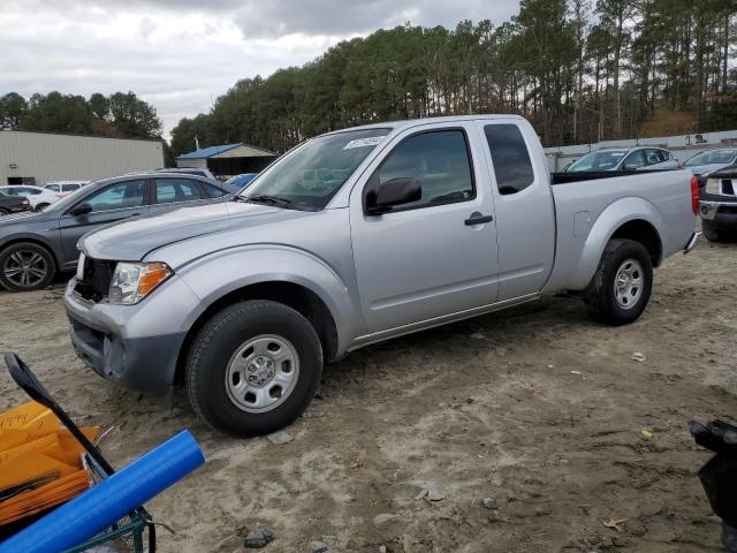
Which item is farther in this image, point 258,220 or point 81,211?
point 81,211

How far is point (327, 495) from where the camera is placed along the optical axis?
2.91 meters

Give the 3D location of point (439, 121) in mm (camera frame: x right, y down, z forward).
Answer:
(527, -1153, 4398)

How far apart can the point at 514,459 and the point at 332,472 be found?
0.98m

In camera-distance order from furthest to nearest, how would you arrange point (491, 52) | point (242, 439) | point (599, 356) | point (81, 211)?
point (491, 52)
point (81, 211)
point (599, 356)
point (242, 439)

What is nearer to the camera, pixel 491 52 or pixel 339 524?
pixel 339 524

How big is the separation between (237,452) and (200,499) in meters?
0.44

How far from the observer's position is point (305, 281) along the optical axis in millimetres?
3549

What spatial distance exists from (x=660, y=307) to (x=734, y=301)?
2.66 ft

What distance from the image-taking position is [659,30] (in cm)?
4875

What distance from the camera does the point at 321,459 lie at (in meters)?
3.25

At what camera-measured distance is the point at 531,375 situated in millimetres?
4340

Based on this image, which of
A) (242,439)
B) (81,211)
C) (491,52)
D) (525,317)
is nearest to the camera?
(242,439)

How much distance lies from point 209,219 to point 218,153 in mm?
64950

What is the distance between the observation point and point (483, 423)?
360cm

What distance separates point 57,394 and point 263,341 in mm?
1992

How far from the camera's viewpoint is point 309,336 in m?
3.51

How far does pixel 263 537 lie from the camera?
261cm

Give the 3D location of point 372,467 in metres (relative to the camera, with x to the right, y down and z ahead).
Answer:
(0.02, 1.02, 3.15)

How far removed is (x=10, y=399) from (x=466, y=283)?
3.43 metres

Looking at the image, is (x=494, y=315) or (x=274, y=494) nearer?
(x=274, y=494)

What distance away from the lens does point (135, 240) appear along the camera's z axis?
11.3 feet

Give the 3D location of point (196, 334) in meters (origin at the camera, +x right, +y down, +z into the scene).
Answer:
(-0.98, 0.33, 3.38)
